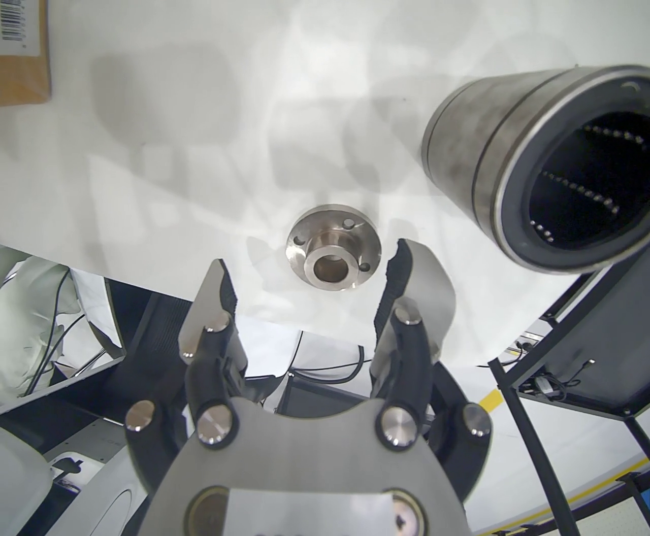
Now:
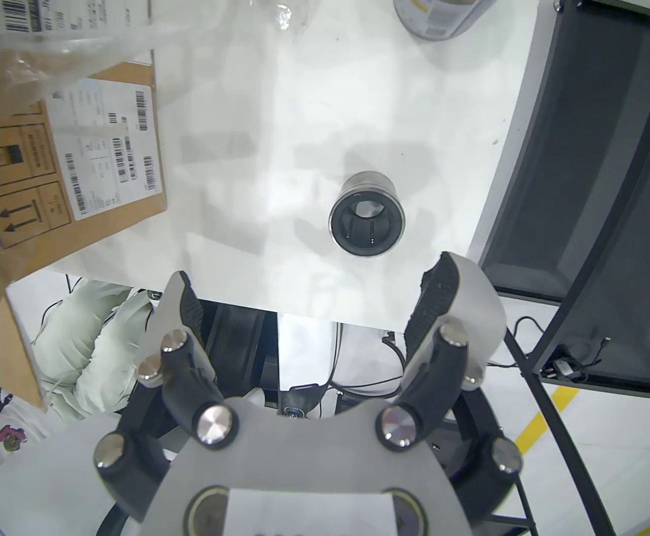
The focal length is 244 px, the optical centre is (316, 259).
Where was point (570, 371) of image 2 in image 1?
[549, 390]
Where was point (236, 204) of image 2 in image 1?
[197, 108]
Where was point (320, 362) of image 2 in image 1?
[281, 354]
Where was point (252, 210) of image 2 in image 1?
[229, 125]
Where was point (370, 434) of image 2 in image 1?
on the gripper
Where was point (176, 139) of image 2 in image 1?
out of view
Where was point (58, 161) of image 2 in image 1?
out of view
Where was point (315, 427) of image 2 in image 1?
on the gripper
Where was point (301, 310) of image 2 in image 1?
[290, 320]
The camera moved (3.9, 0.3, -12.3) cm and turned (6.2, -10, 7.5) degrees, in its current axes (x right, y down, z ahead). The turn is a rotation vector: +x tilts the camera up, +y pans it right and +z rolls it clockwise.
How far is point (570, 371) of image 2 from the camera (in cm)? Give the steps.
Same point in image 1: (549, 390)
Lens distortion: too large to triangulate
Estimated depth ≈ 43.1 cm
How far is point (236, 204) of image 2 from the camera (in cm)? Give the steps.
Same point in image 1: (197, 108)
Lens distortion: too large to triangulate
Estimated depth ≈ 25.5 cm
